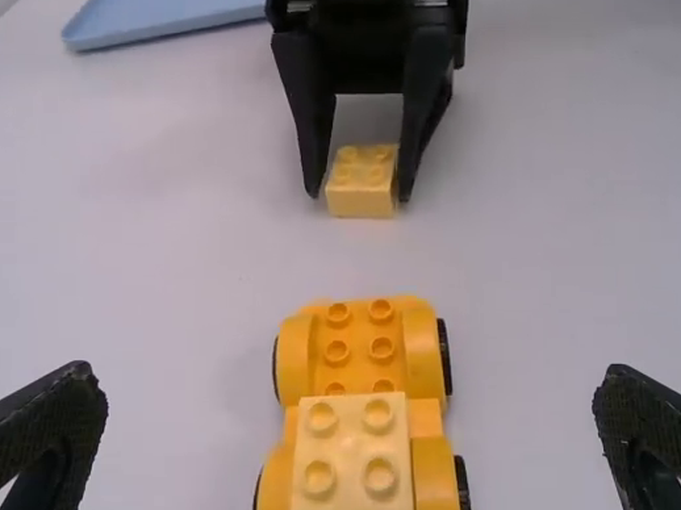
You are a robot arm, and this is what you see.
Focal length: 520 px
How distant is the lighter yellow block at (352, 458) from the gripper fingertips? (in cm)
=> 5.4 centimeters.
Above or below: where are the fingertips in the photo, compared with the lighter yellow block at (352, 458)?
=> Above.
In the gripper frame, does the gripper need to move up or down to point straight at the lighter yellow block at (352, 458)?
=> Down.
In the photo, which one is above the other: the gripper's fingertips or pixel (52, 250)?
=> Pixel (52, 250).
